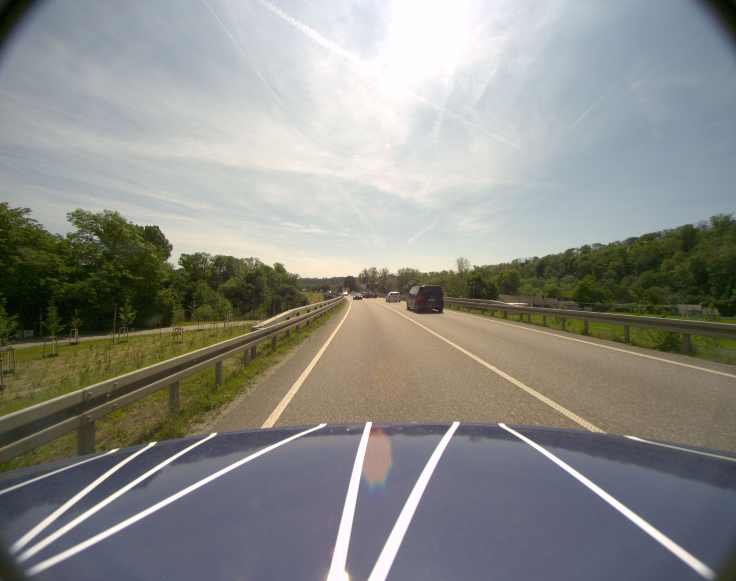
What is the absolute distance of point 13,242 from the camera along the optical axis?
3378cm

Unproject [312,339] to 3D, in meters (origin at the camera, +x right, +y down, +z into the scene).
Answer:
(-2.08, 1.68, 9.45)

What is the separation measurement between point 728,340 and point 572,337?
3790 millimetres

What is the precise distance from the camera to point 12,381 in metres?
15.8

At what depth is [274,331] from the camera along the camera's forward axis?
21.5 ft

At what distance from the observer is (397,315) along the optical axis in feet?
56.8

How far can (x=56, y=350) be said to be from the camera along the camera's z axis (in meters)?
28.1

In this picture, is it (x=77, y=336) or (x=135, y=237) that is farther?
(x=135, y=237)

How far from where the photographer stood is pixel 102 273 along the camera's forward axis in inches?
1510

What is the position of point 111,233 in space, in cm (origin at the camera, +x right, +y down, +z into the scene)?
(-4265, -986, 4273)

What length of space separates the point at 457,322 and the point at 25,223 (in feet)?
176

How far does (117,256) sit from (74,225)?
11.1 metres

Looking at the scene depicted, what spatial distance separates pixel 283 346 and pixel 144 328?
5217 centimetres

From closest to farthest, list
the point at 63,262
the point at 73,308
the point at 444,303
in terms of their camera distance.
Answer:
1. the point at 444,303
2. the point at 63,262
3. the point at 73,308

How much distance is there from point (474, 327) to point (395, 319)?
4.96 metres

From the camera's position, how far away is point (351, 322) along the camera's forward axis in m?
14.0

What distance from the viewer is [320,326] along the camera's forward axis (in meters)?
12.8

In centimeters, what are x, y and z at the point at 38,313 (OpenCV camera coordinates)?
(-4656, 276, 3633)

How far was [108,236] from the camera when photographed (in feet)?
149

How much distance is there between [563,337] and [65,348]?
45.9 meters

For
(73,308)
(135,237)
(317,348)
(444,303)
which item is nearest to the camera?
(317,348)

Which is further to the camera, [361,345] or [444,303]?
[444,303]

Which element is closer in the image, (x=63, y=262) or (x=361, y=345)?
(x=361, y=345)
